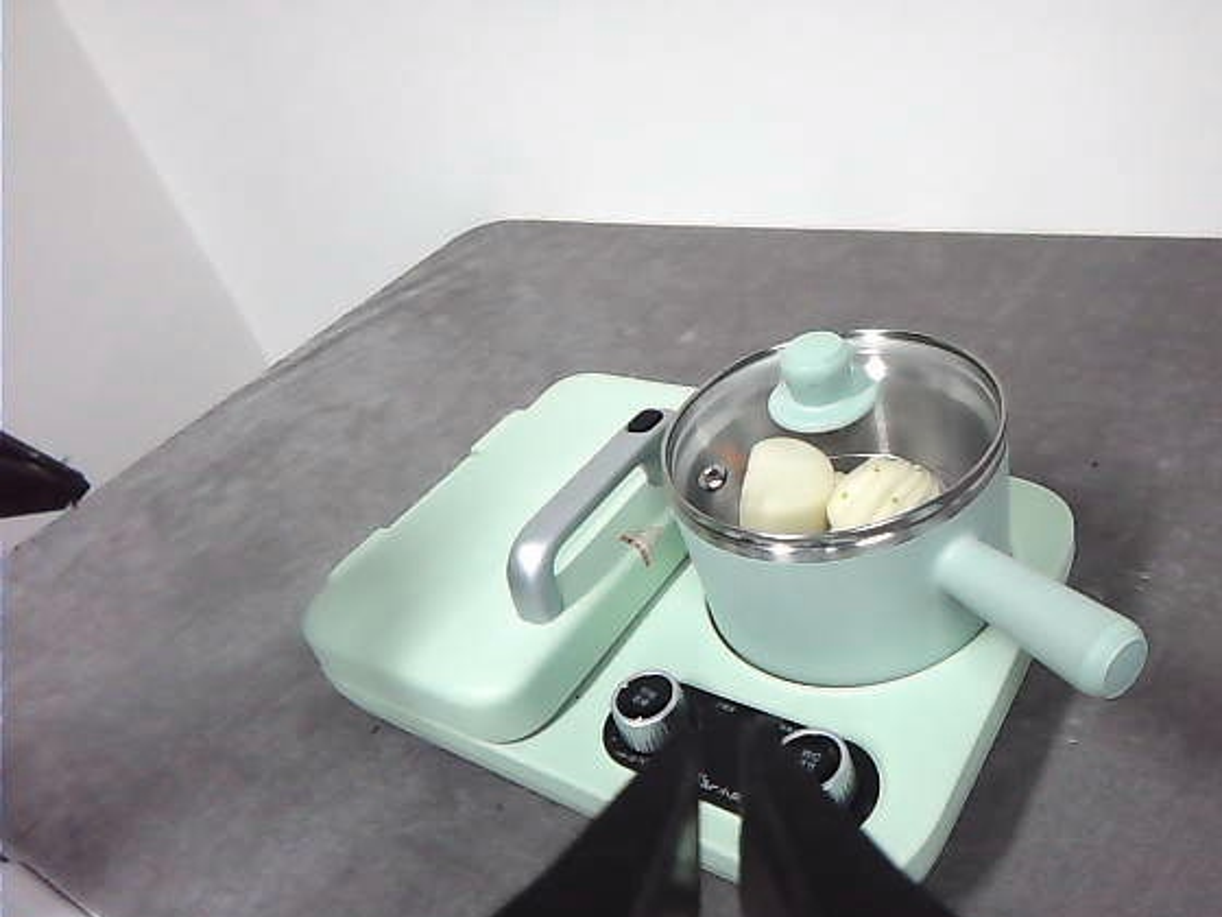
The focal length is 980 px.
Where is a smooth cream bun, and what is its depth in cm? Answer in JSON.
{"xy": [786, 487], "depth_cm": 44.6}
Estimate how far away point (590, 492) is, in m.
0.487
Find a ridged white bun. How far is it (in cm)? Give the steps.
Location: (878, 494)
Edge pixels: (827, 513), (926, 467)
Apparent span = sqrt((926 - 827)**2 + (513 - 467)**2) = 109 px
Real span ~ 4.8 cm
Depth = focal length * real span / apparent span = 980 * 4.8 / 109 = 43.2 cm
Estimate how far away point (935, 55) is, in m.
0.786
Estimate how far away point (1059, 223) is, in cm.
82.2
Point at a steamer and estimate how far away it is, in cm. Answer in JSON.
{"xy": [852, 592], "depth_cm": 40.5}
